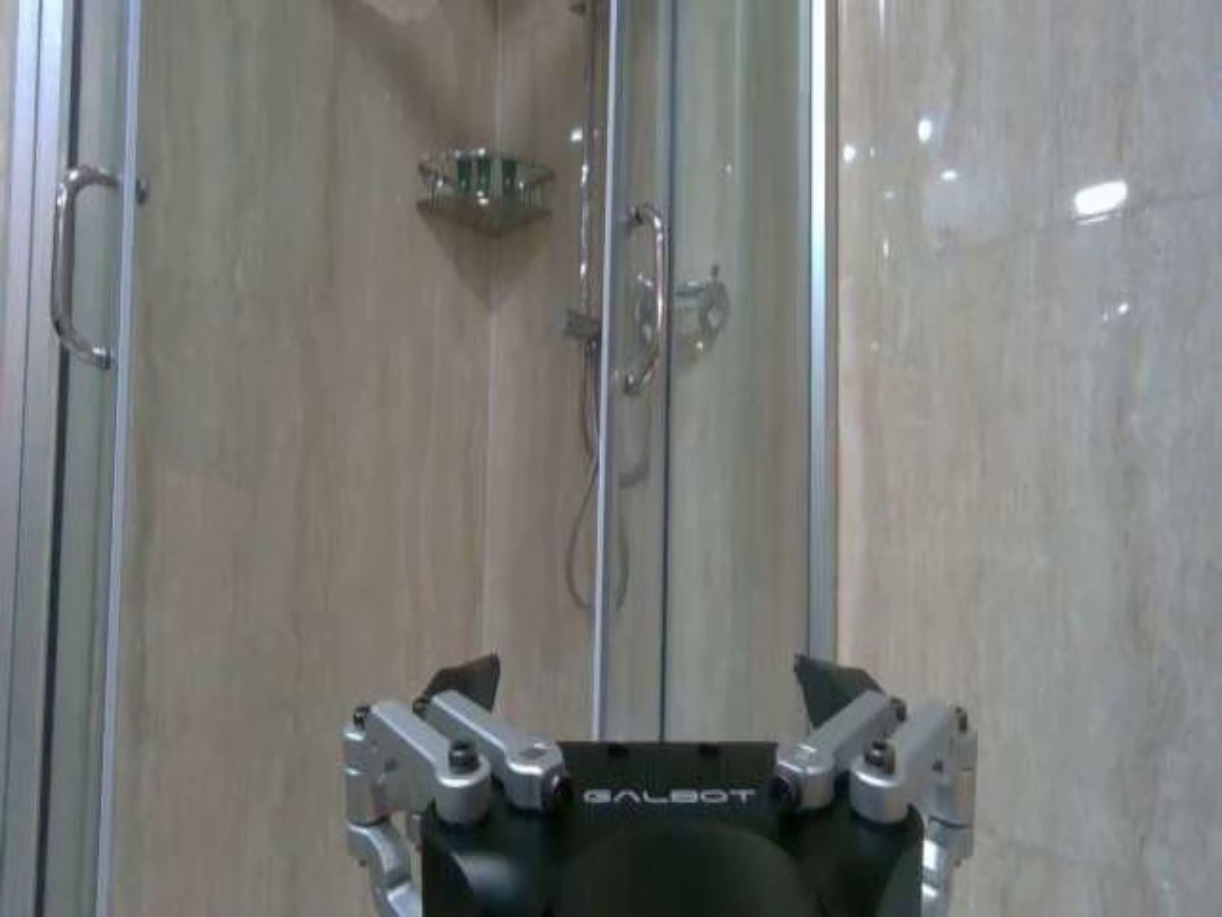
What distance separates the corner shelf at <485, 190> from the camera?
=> The distance between the lens and the corner shelf at <485, 190> is 1.449 meters.
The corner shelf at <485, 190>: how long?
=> Measured along its longest side, the corner shelf at <485, 190> is about 0.302 meters.
